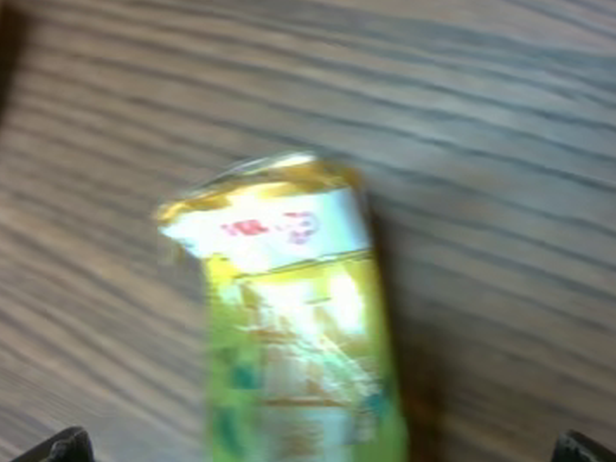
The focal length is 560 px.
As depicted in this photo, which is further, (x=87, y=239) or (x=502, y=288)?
(x=87, y=239)

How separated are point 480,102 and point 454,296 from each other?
0.059 metres

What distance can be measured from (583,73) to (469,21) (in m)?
0.037

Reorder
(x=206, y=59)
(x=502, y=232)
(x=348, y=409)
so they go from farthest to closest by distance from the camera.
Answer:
(x=206, y=59) > (x=502, y=232) > (x=348, y=409)

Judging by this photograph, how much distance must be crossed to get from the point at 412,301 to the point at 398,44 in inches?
3.15

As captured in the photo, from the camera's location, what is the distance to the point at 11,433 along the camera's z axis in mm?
212

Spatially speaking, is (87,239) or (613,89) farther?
(87,239)

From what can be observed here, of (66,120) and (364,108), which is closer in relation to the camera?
(364,108)

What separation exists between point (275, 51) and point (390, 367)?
0.107 meters

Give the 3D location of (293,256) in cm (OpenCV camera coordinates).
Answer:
(-0.4, 0.7, 14.3)

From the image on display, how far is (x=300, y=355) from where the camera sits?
0.144 m

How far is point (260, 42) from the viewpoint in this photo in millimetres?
185

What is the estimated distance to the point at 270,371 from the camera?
14.6 cm

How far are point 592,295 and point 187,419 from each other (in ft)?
0.455

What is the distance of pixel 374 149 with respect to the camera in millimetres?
177

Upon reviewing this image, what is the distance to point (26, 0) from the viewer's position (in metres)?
0.205

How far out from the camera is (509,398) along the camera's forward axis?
0.556ft

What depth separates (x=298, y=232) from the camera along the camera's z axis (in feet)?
0.469

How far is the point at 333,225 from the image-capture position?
142mm

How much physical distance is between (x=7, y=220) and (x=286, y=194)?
125 millimetres

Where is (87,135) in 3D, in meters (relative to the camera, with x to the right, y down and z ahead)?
(-0.078, -0.033, 0.201)

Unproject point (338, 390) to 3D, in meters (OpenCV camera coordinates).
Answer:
(0.008, 0.041, 0.142)

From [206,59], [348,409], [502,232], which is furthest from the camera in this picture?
[206,59]
